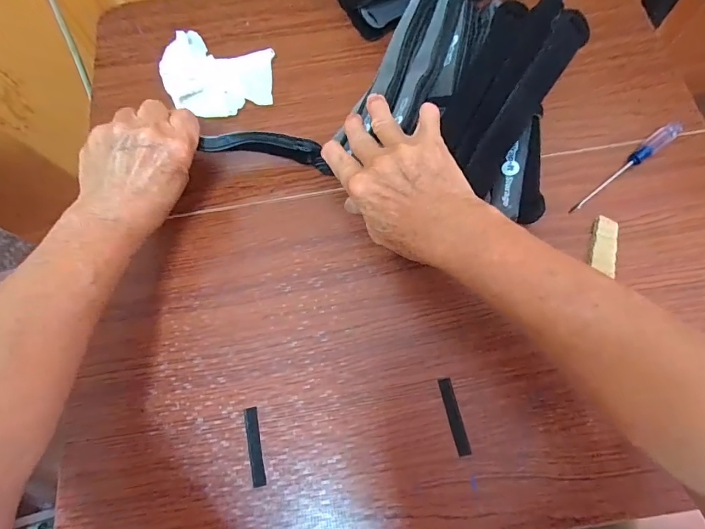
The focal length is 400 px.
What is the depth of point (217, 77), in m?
0.415
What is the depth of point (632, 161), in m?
0.349
